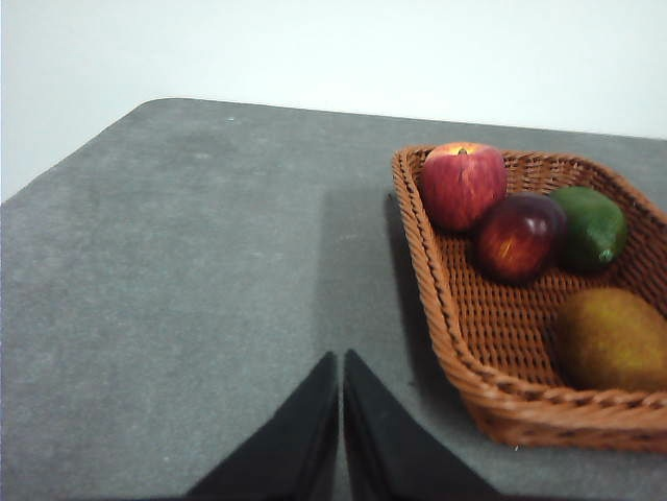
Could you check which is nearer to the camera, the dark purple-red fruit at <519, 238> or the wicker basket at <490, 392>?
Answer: the wicker basket
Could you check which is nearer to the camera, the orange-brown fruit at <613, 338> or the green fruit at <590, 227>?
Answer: the orange-brown fruit
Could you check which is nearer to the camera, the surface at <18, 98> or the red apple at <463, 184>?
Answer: the red apple at <463, 184>
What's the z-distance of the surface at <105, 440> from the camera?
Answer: approximately 22.6 centimeters
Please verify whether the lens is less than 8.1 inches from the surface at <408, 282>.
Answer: nope
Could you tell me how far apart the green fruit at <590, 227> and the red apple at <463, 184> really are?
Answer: approximately 9.4 centimeters
